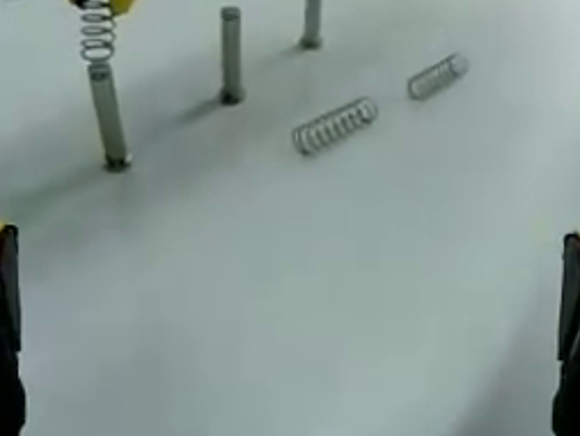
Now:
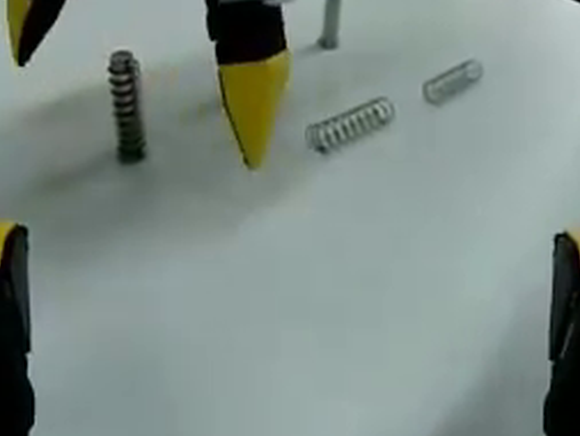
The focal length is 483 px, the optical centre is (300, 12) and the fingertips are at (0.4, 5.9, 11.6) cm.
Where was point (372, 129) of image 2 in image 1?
[356, 129]
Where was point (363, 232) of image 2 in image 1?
[349, 234]
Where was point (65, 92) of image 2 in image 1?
[51, 106]
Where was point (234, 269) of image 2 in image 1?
[223, 274]
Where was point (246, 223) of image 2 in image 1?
[236, 228]
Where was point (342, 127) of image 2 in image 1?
[325, 128]
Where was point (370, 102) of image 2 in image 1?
[353, 101]
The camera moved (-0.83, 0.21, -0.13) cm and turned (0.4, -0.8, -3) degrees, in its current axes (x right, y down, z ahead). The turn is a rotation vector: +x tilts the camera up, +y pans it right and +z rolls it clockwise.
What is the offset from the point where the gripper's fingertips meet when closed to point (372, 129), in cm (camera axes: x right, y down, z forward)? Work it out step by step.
Match in image 1: (356, 129)
Lens distortion: too large to triangulate
Depth by eye ≈ 27.1 cm
Right of the camera ≈ 4.2 cm
Down from the camera ≈ 6.8 cm
Offset = (right, down, depth) - fingertips = (4.2, 6.8, 27.1) - (0.4, 5.9, 11.6) = (3.8, 0.9, 15.5) cm
Between the fingers? no
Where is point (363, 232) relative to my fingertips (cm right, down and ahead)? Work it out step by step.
Match in image 1: (349, 234)
Lens distortion: too large to triangulate
Depth by eye ≈ 19.9 cm
Right of the camera ≈ 2.8 cm
Down from the camera ≈ 9.9 cm
Offset = (right, down, depth) - fingertips = (2.8, 9.9, 19.9) - (0.4, 5.9, 11.6) = (2.4, 4.0, 8.3) cm
Between the fingers? no
